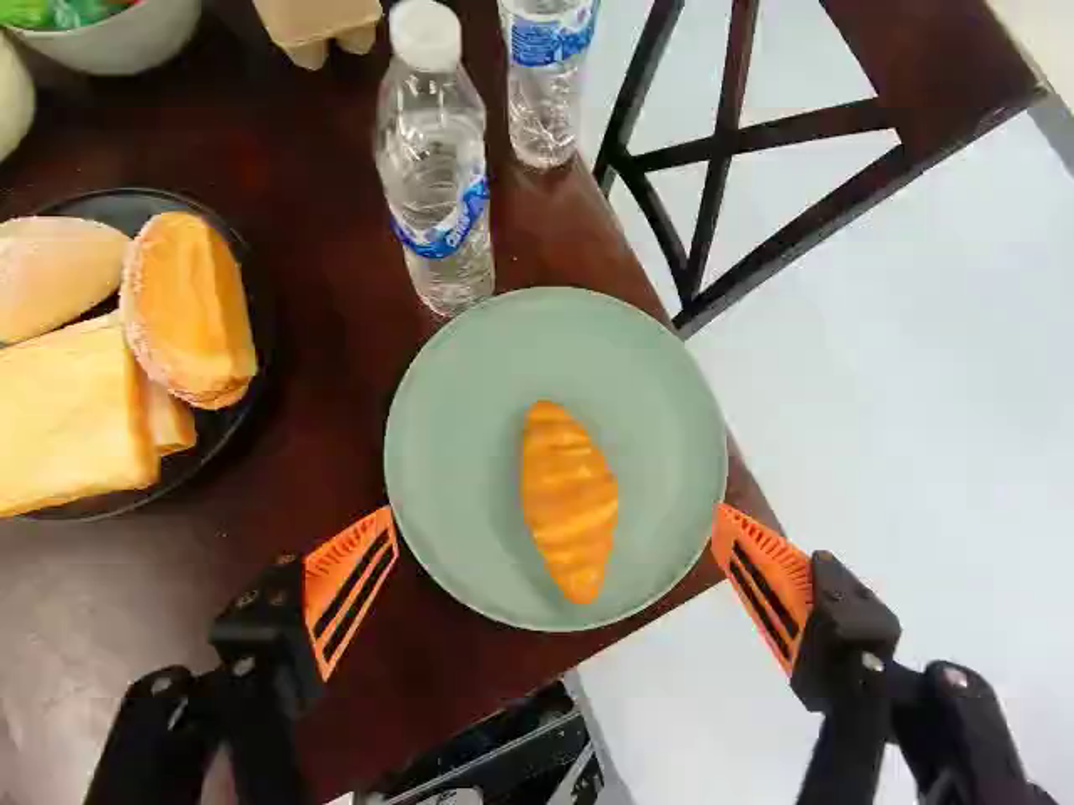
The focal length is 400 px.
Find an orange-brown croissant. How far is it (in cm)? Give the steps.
Position in the image: (568, 482)
Endpoints: (569, 415), (569, 599)
Apparent span = 599 − 415 = 184 px
True span ≈ 12.8 cm
Distance = focal length × true span ÷ apparent span = 400 × 12.8 ÷ 184 = 27.8 cm
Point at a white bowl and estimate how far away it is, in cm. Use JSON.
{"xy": [136, 41], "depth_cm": 30.0}
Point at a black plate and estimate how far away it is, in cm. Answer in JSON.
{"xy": [125, 208], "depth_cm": 30.5}
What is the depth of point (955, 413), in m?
1.164
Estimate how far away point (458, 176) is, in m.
0.203
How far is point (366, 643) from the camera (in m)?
0.276
